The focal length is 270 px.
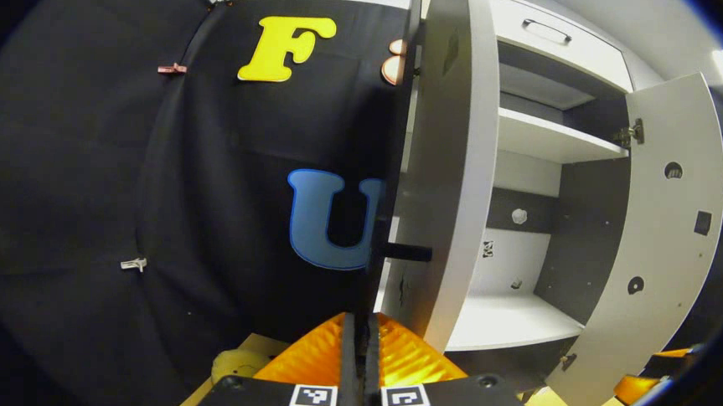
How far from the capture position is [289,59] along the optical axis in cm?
71.5

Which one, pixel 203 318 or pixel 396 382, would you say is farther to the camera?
pixel 203 318

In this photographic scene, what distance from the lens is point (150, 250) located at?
0.66 meters

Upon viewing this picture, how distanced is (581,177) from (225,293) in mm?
1135

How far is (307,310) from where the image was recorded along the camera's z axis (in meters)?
0.78

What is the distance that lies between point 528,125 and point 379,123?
444mm

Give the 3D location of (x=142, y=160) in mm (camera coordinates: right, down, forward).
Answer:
(-668, -138, 604)

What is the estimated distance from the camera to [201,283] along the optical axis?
2.465 feet

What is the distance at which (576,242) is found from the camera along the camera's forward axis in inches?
20.34

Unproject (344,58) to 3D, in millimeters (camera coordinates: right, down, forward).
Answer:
(-51, -513, 723)

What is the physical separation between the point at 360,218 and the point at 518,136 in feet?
1.56

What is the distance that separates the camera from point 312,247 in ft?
2.49

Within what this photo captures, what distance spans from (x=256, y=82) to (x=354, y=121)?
35.0cm

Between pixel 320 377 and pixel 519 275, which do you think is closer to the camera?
pixel 320 377

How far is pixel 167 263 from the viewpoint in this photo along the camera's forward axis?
27.50 inches

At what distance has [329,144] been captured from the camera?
73.7 cm

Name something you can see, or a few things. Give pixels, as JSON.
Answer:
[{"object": "small dark handle", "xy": [405, 252]}]

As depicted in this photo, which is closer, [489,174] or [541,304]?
[489,174]
